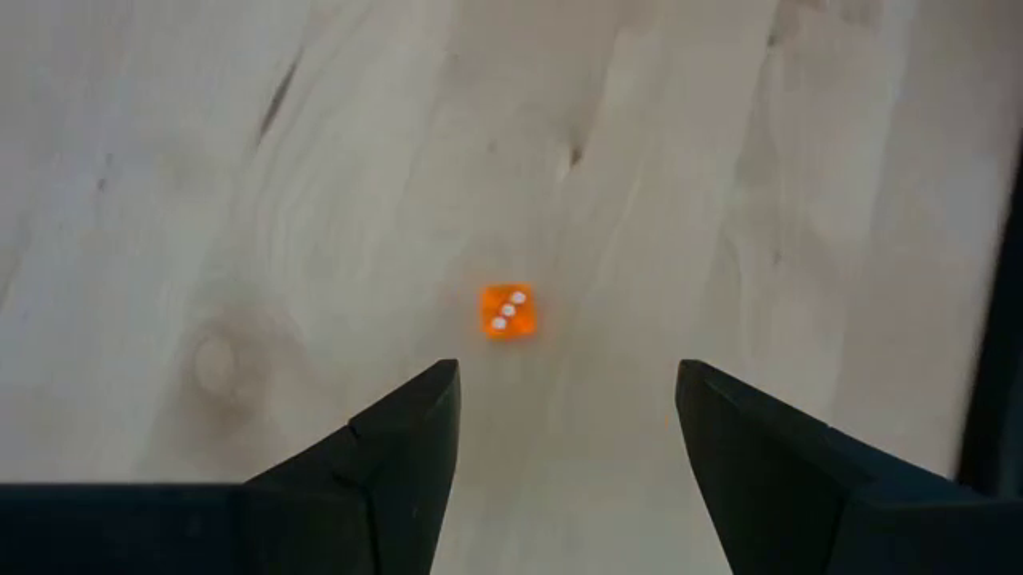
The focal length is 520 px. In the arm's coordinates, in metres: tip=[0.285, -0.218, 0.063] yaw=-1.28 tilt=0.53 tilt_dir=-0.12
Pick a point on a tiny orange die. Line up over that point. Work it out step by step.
Tiny orange die: at (507, 312)
Where the gripper would land: (509, 378)
Gap right in the picture ≈ -0.002 m
Gap up in the picture ≈ 0.020 m
Picture right, in the arm's axes = (cos(yaw), sin(yaw)) = (cos(-1.28), sin(-1.28)) = (0.287, -0.958)
Picture up, in the arm's axes = (-sin(yaw), cos(yaw)) = (0.958, 0.287)
Move = gap right × picture right + gap up × picture up = -0.002 × (0.287, -0.958) + 0.020 × (0.958, 0.287) = (0.019, 0.008) m
Target = tip + move = (0.285, -0.218) + (0.019, 0.008) = (0.304, -0.210) m
Distance to move = √(0.019² + 0.008²) = 0.021 m
Lined up before the move (within 0.02 m)? 0.021 ≥ 0.02, so no
